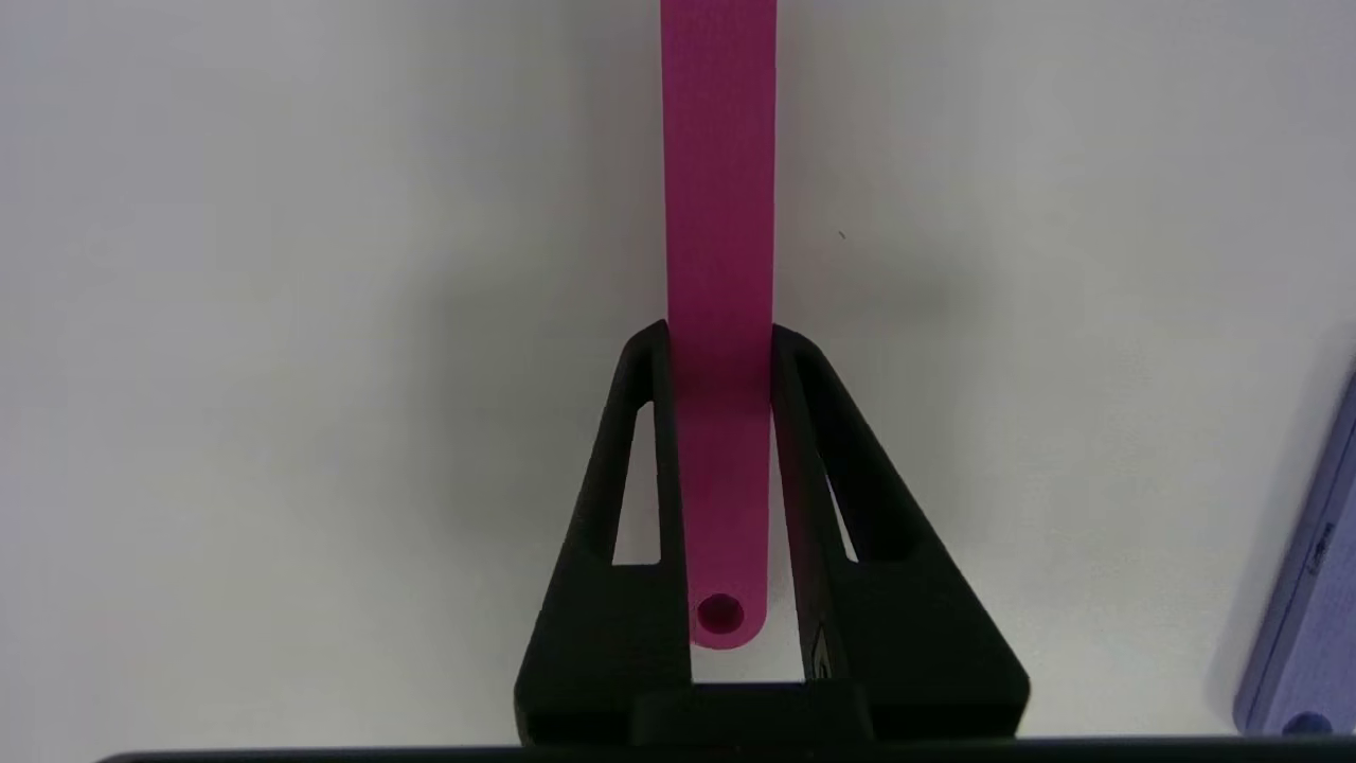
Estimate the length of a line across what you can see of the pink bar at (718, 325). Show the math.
True size ~ 1.7 cm
Endpoints: (667, 325), (772, 325)
Size in the image = 772 - 667 = 105 px
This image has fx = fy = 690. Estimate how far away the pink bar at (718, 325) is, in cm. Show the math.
Depth = focal length * true size / size in the image = 690 * 1.7 / 105 = 11.2 cm
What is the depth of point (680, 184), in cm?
10.6
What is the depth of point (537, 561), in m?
0.14
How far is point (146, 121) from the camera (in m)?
0.13
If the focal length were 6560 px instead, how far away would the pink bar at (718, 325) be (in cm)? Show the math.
Depth = focal length * true size / size in the image = 6560 * 1.7 / 105 = 106.2 cm
